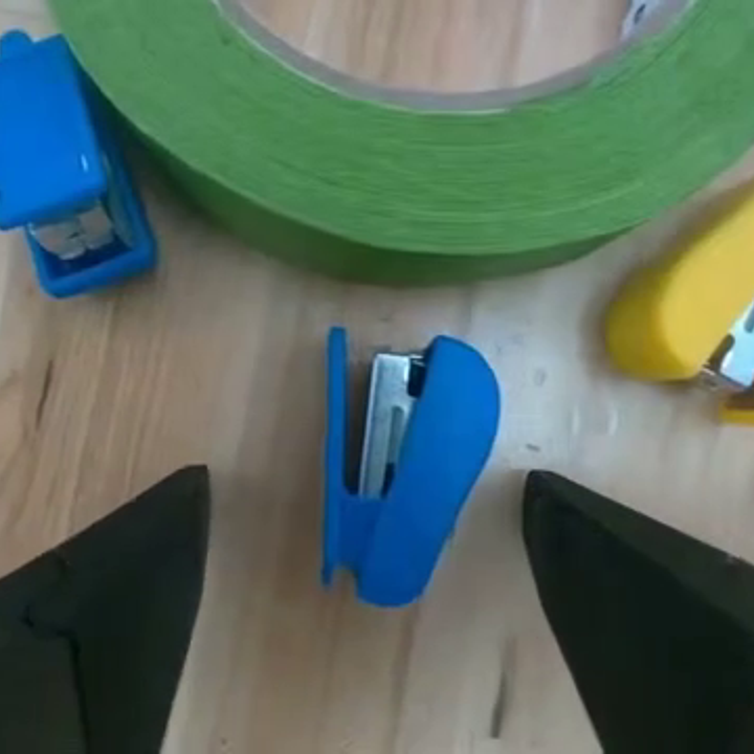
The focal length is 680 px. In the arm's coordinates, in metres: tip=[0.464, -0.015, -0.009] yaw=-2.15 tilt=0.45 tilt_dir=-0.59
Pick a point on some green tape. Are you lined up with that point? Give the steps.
Green tape: at (390, 191)
Where the gripper would land: (374, 498)
Gap right in the picture: about 0.000 m
Gap up in the picture: about 0.042 m
Picture right, in the arm's axes = (cos(yaw), sin(yaw)) = (cos(-2.15), sin(-2.15)) = (-0.547, -0.837)
Picture up, in the arm's axes = (-sin(yaw), cos(yaw)) = (0.837, -0.547)
Move = gap right * picture right + gap up * picture up = 0.000 * (-0.547, -0.837) + 0.042 * (0.837, -0.547) = (0.035, -0.023) m
New position = tip + move = (0.464, -0.015) + (0.035, -0.023) = (0.499, -0.038) m
Length of the move = sqrt(0.035^2 + (-0.023)^2) = 0.042 m
Lined up (within 0.02 m)? 0.042 >= 0.02, so no
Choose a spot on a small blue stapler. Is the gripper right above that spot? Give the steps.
Small blue stapler: at (432, 417)
Where the gripper would land: (374, 498)
Gap right in the picture: about 0.006 m
Gap up in the picture: about 0.012 m
Picture right, in the arm's axes = (cos(yaw), sin(yaw)) = (cos(-2.15), sin(-2.15)) = (-0.547, -0.837)
Picture up, in the arm's axes = (-sin(yaw), cos(yaw)) = (0.837, -0.547)
Move = gap right * picture right + gap up * picture up = 0.006 * (-0.547, -0.837) + 0.012 * (0.837, -0.547) = (0.007, -0.012) m
New position = tip + move = (0.464, -0.015) + (0.007, -0.012) = (0.471, -0.027) m
Length of the move = sqrt(0.007^2 + (-0.012)^2) = 0.014 m
Lined up (within 0.02 m)? 0.014 < 0.02, so yes
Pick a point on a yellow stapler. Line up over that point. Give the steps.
Yellow stapler: at (719, 317)
Where the gripper would land: (374, 498)
Gap right in the picture: about 0.048 m
Gap up in the picture: about 0.027 m
Picture right, in the arm's axes = (cos(yaw), sin(yaw)) = (cos(-2.15), sin(-2.15)) = (-0.547, -0.837)
Picture up, in the arm's axes = (-sin(yaw), cos(yaw)) = (0.837, -0.547)
Move = gap right * picture right + gap up * picture up = 0.048 * (-0.547, -0.837) + 0.027 * (0.837, -0.547) = (-0.004, -0.055) m
New position = tip + move = (0.464, -0.015) + (-0.004, -0.055) = (0.460, -0.070) m
Length of the move = sqrt((-0.004)^2 + (-0.055)^2) = 0.055 m
Lined up already (within 0.02 m)? 0.055 >= 0.02, so no
